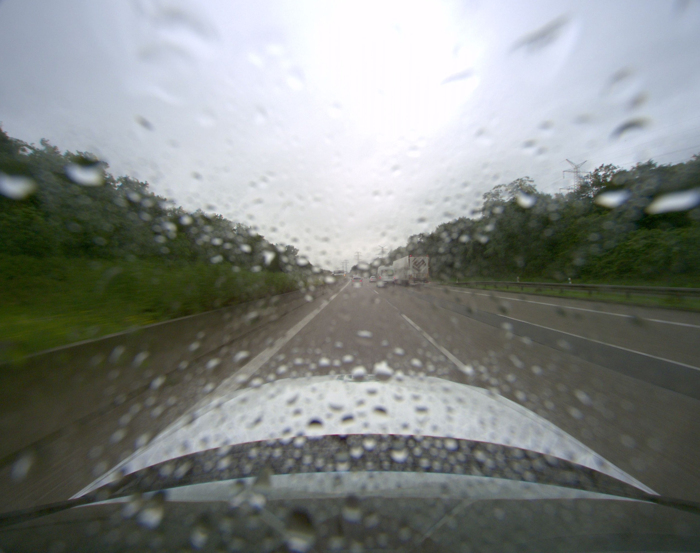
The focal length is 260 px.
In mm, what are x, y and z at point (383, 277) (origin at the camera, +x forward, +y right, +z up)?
(31355, 3469, -262)

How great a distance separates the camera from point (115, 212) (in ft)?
127

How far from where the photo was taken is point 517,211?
3900 cm

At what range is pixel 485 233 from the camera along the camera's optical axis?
48.5m

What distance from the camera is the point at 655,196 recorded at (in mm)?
32687

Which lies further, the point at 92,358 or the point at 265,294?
the point at 265,294

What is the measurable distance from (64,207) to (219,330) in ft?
156

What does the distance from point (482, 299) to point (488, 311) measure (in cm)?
477

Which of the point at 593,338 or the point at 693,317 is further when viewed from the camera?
the point at 693,317

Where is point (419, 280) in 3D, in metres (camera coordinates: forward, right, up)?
(31.85, 7.83, -0.61)

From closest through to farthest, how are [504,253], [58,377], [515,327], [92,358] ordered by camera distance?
[58,377] < [92,358] < [515,327] < [504,253]

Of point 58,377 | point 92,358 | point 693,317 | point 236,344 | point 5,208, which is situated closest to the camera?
point 58,377

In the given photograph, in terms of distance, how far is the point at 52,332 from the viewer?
2907 millimetres

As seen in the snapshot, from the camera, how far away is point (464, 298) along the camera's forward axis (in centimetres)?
1628

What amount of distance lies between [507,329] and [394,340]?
11.2 feet

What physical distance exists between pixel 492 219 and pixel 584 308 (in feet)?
125

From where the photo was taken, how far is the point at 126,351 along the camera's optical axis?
3.56 meters

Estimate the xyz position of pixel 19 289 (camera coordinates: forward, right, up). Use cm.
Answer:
(2052, -2626, -110)

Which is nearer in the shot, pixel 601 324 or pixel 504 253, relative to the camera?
pixel 601 324

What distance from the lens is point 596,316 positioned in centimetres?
891

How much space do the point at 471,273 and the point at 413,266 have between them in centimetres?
2725

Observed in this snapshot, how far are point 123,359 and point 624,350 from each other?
840 cm

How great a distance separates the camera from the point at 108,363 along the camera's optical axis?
328 cm
